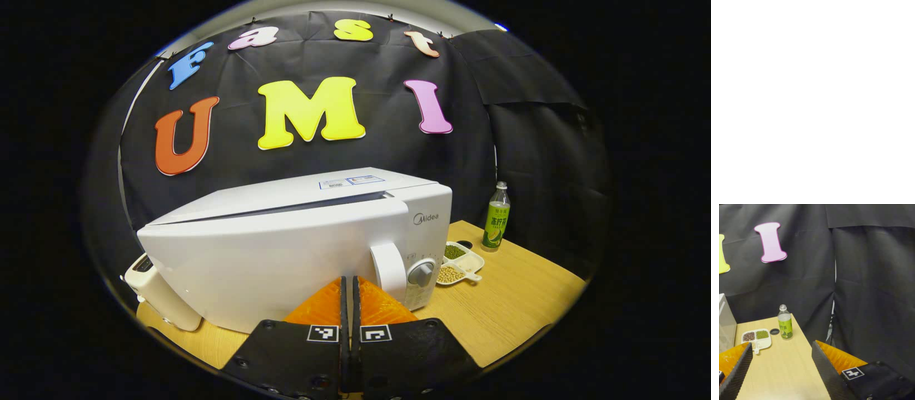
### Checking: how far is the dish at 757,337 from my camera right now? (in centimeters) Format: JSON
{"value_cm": 56.1}

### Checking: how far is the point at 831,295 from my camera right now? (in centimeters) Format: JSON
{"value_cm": 104.4}

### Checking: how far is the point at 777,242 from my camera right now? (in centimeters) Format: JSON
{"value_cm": 63.3}

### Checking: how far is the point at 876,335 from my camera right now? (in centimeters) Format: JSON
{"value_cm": 74.2}

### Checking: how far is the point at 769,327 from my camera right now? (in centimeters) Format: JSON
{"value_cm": 66.0}

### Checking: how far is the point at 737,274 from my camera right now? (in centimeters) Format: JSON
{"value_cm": 61.0}

